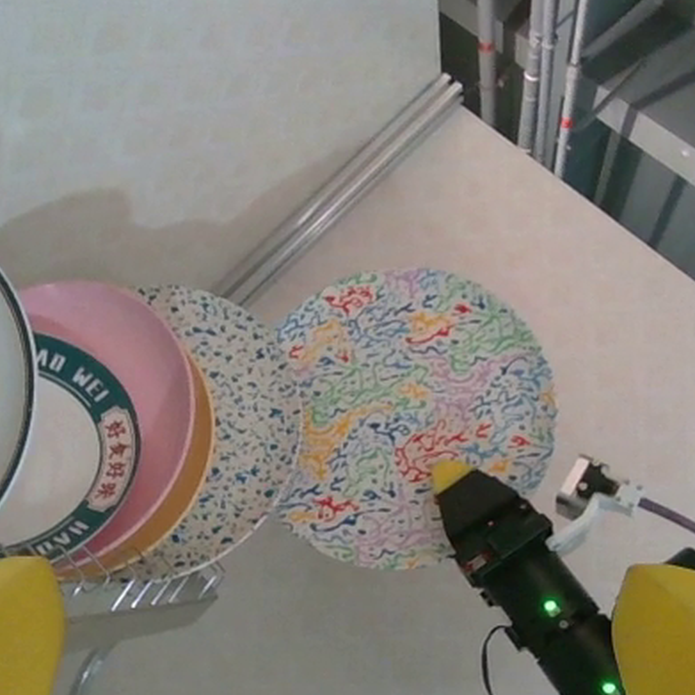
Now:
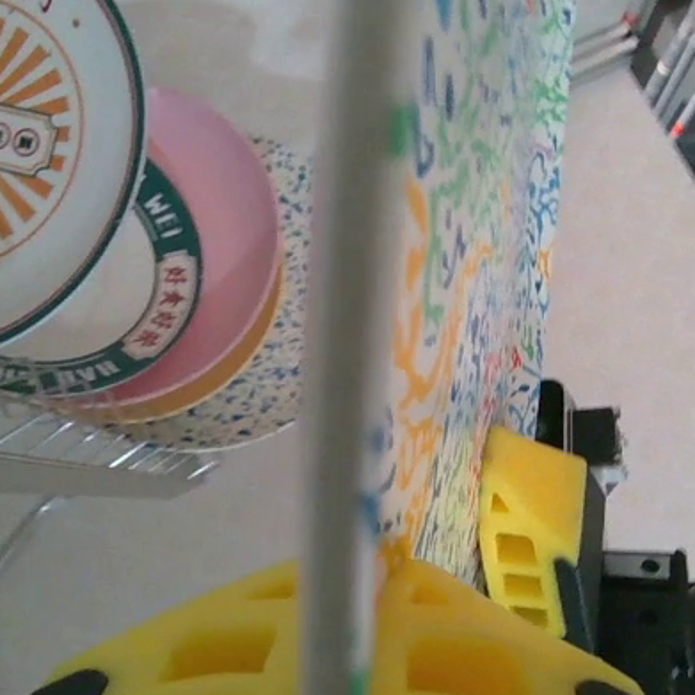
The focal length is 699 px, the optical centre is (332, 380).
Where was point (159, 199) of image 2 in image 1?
[82, 372]
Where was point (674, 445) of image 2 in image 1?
[630, 409]
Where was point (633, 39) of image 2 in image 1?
[457, 83]
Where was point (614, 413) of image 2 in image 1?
moved
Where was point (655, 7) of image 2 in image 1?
[503, 28]
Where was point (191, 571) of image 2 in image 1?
[243, 687]
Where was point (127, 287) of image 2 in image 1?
[77, 454]
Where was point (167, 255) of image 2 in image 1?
[103, 414]
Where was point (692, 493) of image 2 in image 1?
[662, 446]
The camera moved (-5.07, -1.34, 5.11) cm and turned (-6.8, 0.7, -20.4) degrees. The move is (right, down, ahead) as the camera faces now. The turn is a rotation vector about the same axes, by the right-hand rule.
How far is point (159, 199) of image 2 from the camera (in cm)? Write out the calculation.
Same point in image 1: (82, 372)
Lens distortion: small
With the camera's turn undone = (82, 372) rotated by (6.8, -0.7, 20.4) degrees = (102, 200)
Parallax in x = 102 - 159 = -57 px
Pixels from centre = 102 - 332 = -230 px
Depth = (focal length * move right - pixels from centre * move ahead) / parallax = (699 * (-5.07) - (-230) * 5.11) / (-57) = (-3543.93 - (-1175.3)) / (-57) = -2368.63 / (-57) = 41.6 cm
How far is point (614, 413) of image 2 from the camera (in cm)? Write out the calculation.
Same point in image 1: it moved, so can't triangulate
Depth by eye: about 27.7 cm
